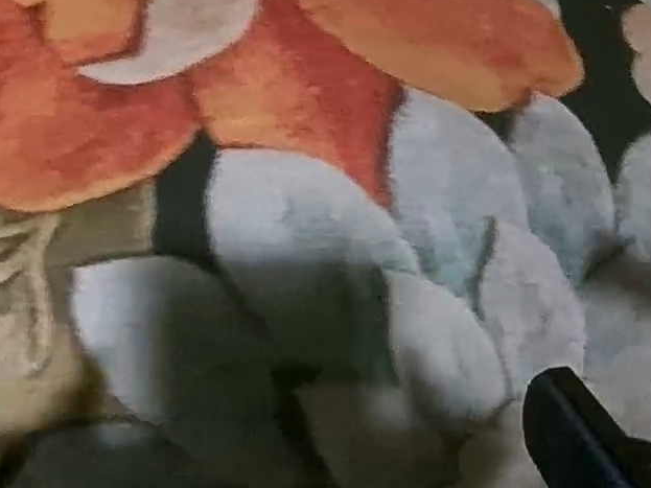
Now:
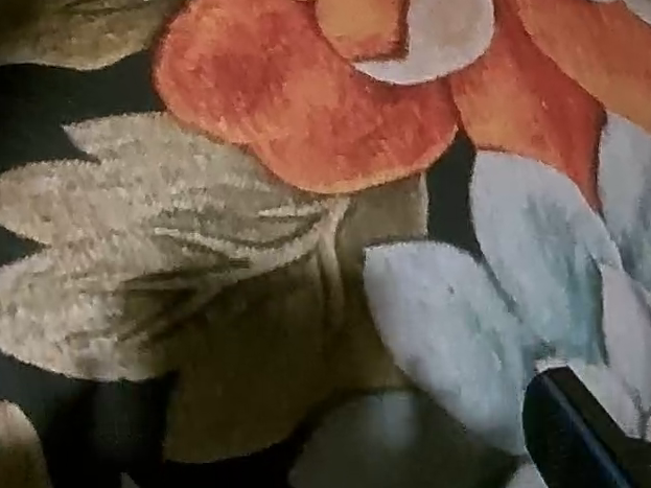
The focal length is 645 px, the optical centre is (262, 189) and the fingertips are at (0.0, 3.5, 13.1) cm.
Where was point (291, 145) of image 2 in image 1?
[0, 163]
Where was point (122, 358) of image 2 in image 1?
out of view
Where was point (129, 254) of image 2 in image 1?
out of view
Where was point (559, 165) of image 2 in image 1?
[332, 157]
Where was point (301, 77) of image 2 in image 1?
[18, 89]
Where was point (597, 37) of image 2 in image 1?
[399, 4]
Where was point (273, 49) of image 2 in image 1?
out of view
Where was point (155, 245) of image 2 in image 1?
out of view
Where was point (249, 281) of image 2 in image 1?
out of view
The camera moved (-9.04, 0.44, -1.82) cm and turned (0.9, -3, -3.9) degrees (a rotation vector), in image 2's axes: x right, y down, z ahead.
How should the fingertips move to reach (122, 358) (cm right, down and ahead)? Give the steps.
In image 1: out of view, so can't triangulate
Depth ≈ 20.0 cm
Right of the camera ≈ -4.5 cm
Down from the camera ≈ 5.5 cm
From the fingertips = (right, down, depth) - fingertips = (-4.5, 5.5, 20.0) - (0.0, 3.5, 13.1) = (-4.5, 2.0, 6.9) cm
Between the fingers? no
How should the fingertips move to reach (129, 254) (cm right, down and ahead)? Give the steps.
In image 1: out of view, so can't triangulate
Depth ≈ 21.2 cm
Right of the camera = (x - centre x) * depth / focal length = (129 - 262) * 21.2 / 645 = -4.4 cm
Down from the camera = (y - centre y) * depth / focal length = (254 - 189) * 21.2 / 645 = 2.1 cm
From the fingertips = (right, down, depth) - fingertips = (-4.4, 2.1, 21.2) - (0.0, 3.5, 13.1) = (-4.4, -1.4, 8.1) cm
Between the fingers? no
